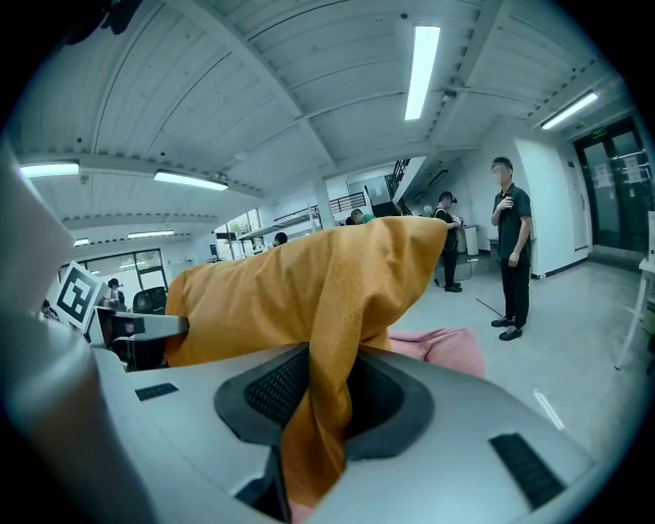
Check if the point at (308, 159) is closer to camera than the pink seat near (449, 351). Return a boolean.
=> false
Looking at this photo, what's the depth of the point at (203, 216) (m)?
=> 3.58 m
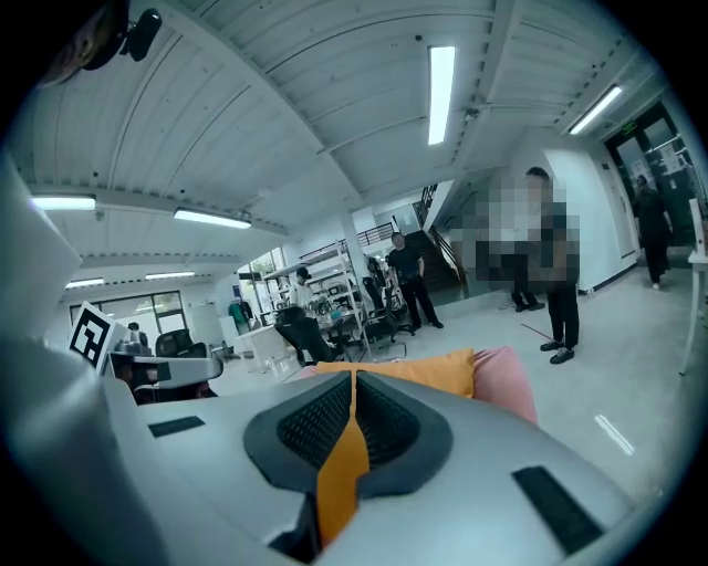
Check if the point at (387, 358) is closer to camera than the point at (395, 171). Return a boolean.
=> true
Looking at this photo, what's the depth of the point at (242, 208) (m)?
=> 2.38 m
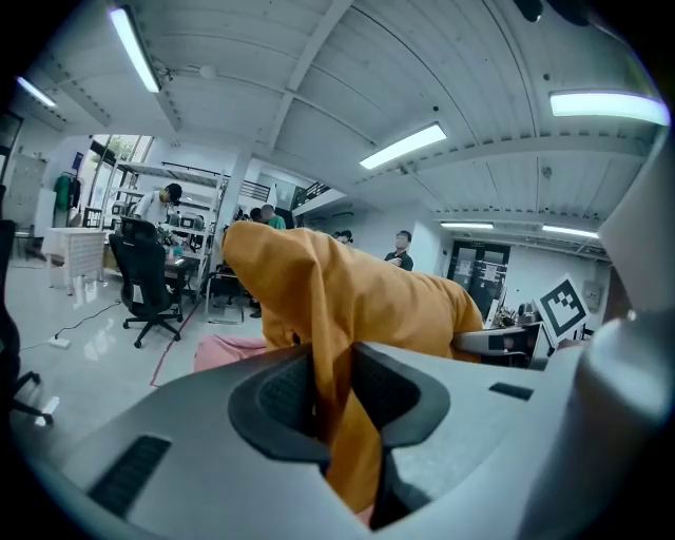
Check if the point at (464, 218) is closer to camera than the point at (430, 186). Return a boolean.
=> false
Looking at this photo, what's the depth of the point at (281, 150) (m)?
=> 2.57 m
